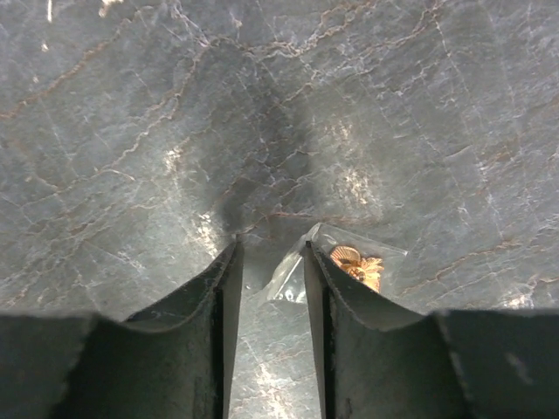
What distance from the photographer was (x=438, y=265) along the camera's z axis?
0.155 metres

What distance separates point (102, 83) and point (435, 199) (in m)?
0.143

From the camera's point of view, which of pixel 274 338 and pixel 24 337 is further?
pixel 274 338

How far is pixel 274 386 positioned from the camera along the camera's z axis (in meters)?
0.176

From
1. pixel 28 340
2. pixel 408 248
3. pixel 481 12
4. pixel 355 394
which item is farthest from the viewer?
pixel 408 248

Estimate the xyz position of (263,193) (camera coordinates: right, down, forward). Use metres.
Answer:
(-0.006, -0.007, 0.145)

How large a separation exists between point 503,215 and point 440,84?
6.4cm

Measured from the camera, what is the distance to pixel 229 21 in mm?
125

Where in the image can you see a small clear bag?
[354, 263]

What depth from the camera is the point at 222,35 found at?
4.98 inches

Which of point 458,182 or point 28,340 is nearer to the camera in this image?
point 28,340

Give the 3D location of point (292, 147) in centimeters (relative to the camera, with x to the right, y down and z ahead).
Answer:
(0.6, -2.6, 13.9)

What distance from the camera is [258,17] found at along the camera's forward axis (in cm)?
12.5

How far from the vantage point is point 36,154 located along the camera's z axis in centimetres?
14.0

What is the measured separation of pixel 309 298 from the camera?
13.4 cm

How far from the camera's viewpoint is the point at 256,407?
0.180 metres

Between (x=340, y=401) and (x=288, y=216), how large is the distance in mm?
84

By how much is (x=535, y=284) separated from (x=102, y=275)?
0.202 metres
